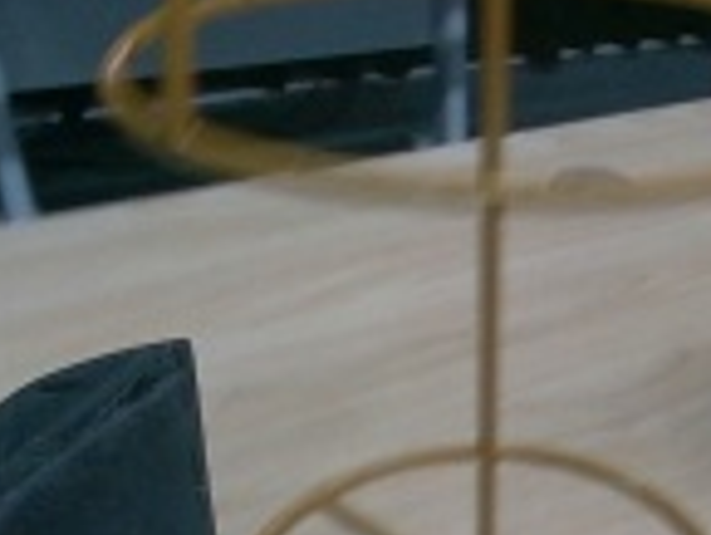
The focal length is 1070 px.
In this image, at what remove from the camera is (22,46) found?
70.45 inches

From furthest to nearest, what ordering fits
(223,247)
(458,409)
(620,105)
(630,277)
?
(620,105) > (223,247) > (630,277) > (458,409)

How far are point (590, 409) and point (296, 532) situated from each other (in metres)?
0.13

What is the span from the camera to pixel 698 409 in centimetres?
41.0

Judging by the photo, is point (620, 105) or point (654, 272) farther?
point (620, 105)

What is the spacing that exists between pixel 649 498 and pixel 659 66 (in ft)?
8.19

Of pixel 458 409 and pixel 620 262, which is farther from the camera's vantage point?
pixel 620 262

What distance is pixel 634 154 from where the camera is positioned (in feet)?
2.12

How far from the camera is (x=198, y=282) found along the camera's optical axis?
1.720 feet

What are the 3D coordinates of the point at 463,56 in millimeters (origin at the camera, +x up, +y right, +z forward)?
(383, 202, 1984)

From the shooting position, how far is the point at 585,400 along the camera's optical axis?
422 mm

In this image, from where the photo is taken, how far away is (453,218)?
0.57 meters

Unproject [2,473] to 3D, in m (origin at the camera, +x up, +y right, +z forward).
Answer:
(-0.013, -0.021, 0.073)

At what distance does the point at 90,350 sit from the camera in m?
0.47

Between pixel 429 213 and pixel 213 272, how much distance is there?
0.12 metres

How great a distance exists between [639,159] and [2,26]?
4.384 ft

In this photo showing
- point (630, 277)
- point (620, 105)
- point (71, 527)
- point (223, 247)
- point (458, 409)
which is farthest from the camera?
point (620, 105)

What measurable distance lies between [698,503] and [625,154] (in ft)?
1.07

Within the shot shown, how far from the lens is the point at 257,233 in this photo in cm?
56.7

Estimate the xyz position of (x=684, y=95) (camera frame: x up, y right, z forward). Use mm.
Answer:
(418, 782, 2492)

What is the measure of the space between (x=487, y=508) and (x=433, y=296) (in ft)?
0.68

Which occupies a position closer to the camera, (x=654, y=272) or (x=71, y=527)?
(x=71, y=527)

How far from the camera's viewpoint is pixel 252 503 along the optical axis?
38.1 cm
